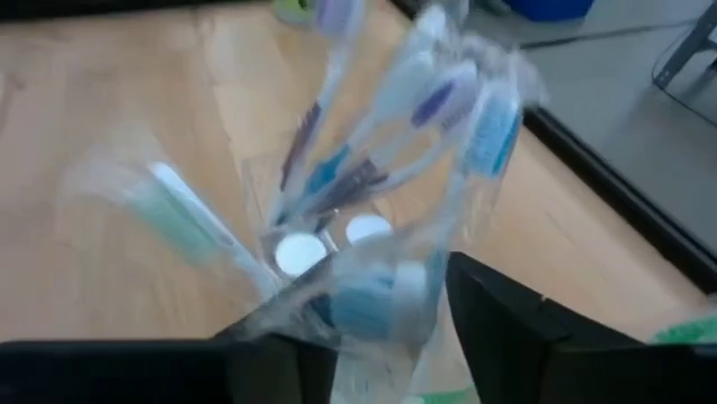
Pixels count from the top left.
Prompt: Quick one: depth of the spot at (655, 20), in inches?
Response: About 106.4 in.

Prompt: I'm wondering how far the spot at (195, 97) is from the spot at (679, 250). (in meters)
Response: 0.459 m

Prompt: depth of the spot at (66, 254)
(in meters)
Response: The camera is 0.255 m from the spot at (66, 254).

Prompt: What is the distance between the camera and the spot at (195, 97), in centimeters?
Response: Roughly 38.1 cm.

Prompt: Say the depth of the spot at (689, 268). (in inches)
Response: Somewhere near 10.9 in.

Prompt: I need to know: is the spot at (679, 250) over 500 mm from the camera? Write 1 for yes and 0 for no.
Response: 0

